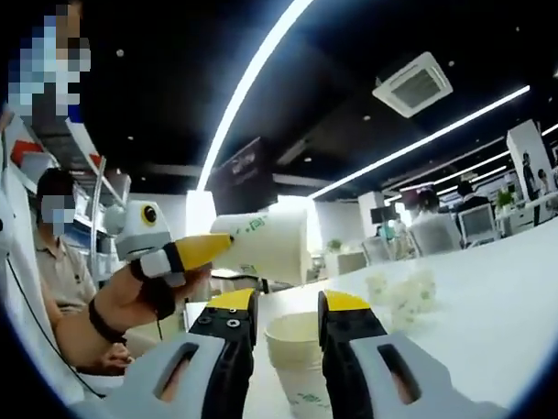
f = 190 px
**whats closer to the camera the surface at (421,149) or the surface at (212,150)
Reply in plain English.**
The surface at (212,150) is closest.

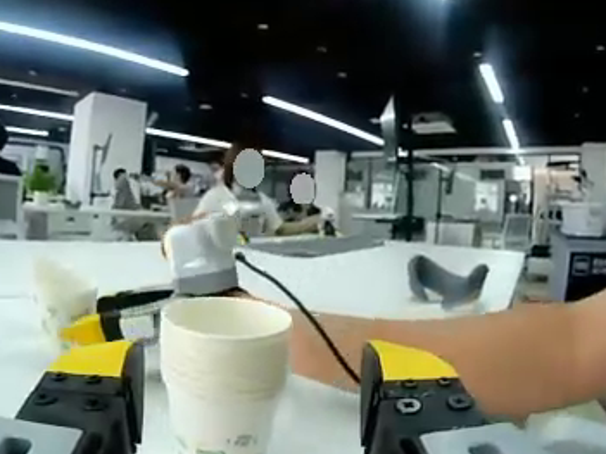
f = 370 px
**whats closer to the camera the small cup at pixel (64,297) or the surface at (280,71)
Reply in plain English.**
The small cup at pixel (64,297) is closest.

